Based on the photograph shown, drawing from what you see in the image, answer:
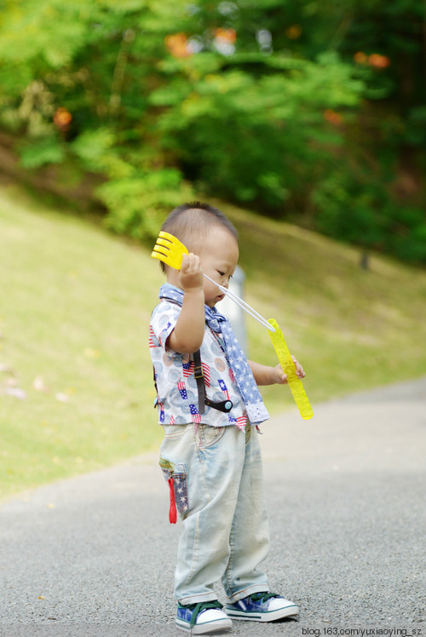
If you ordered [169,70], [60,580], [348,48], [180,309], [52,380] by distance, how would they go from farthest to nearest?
1. [348,48]
2. [169,70]
3. [52,380]
4. [60,580]
5. [180,309]

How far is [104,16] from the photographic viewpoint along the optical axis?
39.3 ft

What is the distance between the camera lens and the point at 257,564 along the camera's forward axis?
9.37ft

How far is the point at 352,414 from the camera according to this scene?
800 centimetres

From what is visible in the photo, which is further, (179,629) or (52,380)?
(52,380)

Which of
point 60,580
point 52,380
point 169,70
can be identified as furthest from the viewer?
point 169,70

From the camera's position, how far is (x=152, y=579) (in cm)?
343

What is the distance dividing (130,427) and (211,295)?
4.47 metres

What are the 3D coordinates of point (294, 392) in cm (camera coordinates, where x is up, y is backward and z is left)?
(-27, -290, -30)

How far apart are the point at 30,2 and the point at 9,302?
5.45m

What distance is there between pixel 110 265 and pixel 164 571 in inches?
334

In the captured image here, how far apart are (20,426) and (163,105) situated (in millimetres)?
8858

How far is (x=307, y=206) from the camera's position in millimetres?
20688

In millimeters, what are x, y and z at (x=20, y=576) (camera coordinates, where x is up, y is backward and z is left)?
(-1151, -3490, 855)

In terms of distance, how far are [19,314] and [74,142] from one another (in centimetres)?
471

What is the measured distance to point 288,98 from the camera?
12.6 meters

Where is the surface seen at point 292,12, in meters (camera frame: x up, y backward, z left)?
(8.15, -20.86, -2.12)

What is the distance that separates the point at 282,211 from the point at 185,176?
14.2 ft

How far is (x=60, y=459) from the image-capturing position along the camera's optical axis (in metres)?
5.99

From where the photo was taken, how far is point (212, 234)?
111 inches

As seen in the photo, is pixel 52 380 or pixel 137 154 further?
pixel 137 154

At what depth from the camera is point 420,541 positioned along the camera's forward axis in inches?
151

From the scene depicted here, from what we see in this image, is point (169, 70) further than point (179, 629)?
Yes
